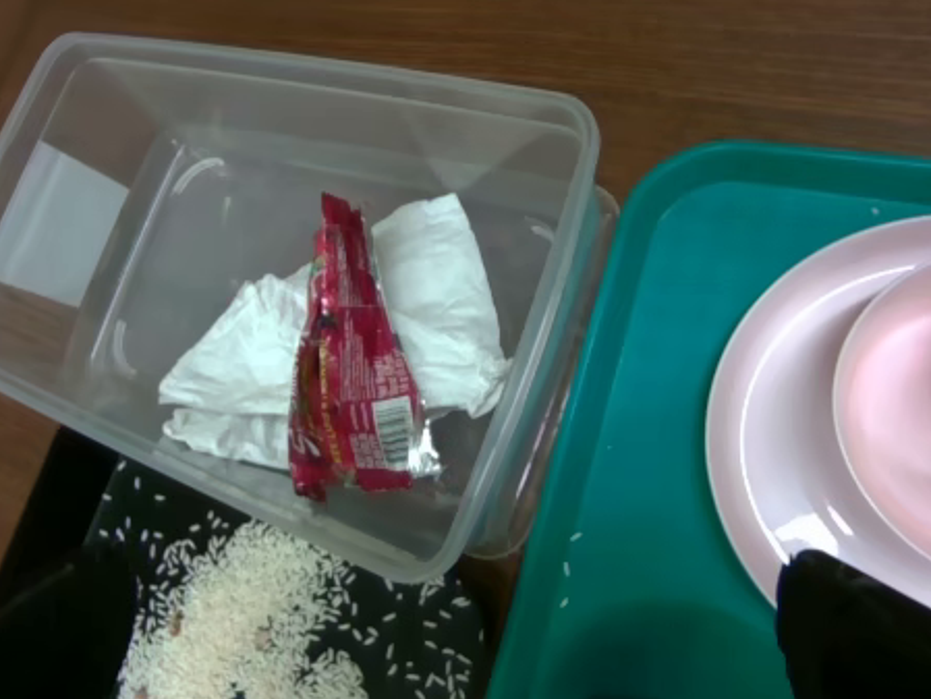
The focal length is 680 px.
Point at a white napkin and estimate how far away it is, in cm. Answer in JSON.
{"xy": [231, 378], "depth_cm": 31.6}
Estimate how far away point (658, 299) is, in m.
0.32
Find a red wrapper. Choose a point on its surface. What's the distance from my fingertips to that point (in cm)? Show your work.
Where the fingertips would meet: pixel (453, 577), depth: about 9.5 cm
Red wrapper: pixel (355, 420), depth: about 29.9 cm
Ahead = object depth - fingertip depth = 29.9 - 9.5 = 20.4 cm
Right of the fingertips: about -4.5 cm
Down from the fingertips: about 0.2 cm
Total distance = sqrt(ahead^2 + right^2 + down^2) = sqrt(20.4^2 + (-4.5)^2 + 0.2^2) = 20.9 cm
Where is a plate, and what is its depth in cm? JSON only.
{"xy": [793, 507], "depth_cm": 27.4}
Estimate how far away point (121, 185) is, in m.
0.42
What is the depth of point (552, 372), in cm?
32.0
